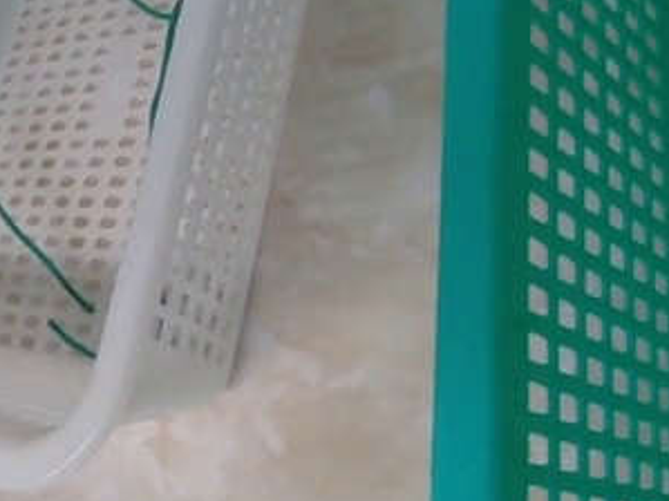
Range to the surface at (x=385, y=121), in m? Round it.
Its depth is about 0.33 meters.
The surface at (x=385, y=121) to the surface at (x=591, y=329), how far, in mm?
Just about 142 millimeters.
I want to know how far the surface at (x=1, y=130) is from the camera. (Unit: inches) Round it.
17 inches or so.
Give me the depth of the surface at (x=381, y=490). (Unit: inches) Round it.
That's 11 inches.
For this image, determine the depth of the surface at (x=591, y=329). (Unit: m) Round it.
That's 0.21 meters.
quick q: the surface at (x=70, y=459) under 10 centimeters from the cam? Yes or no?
no
